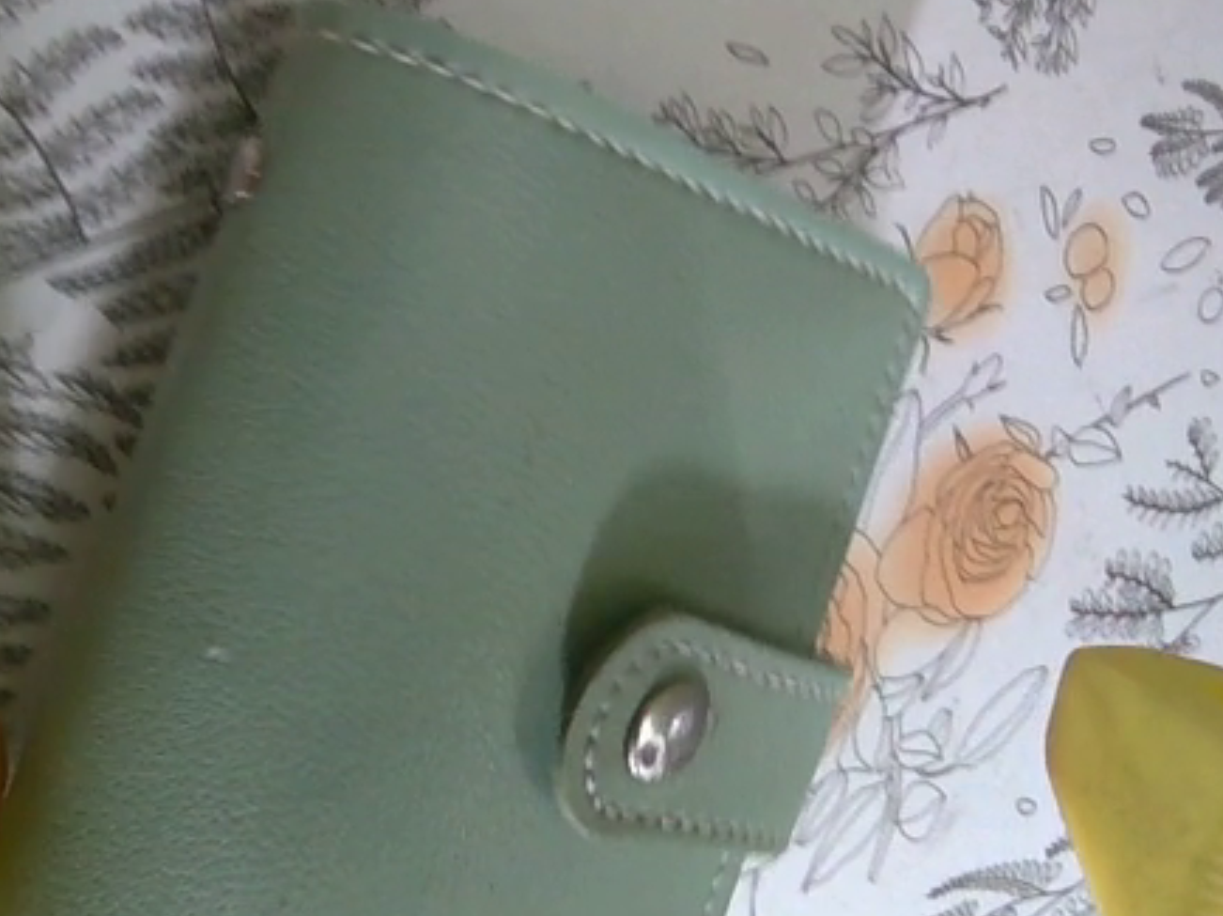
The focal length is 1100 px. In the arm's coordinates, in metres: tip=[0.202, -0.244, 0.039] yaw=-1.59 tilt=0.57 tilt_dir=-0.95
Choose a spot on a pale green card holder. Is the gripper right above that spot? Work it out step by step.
Pale green card holder: pixel (441, 689)
Going straight down, the gripper lands at: (511, 702)
Error right in the image ~ -0.006 m
Error up in the image ~ 0.003 m
Image right, in the arm's axes = (cos(yaw), sin(yaw)) = (cos(-1.59), sin(-1.59)) = (-0.019, -1.000)
Image up, in the arm's axes = (-sin(yaw), cos(yaw)) = (1.000, -0.019)
Move = error right * image right + error up * image up = -0.006 * (-0.019, -1.000) + 0.003 * (1.000, -0.019) = (0.003, 0.006) m
Target = tip + move = (0.202, -0.244) + (0.003, 0.006) = (0.205, -0.238) m
Length of the move = sqrt(0.003**2 + 0.006**2) = 0.007 m
Lined up (within 0.02 m)? 0.007 < 0.02, so yes
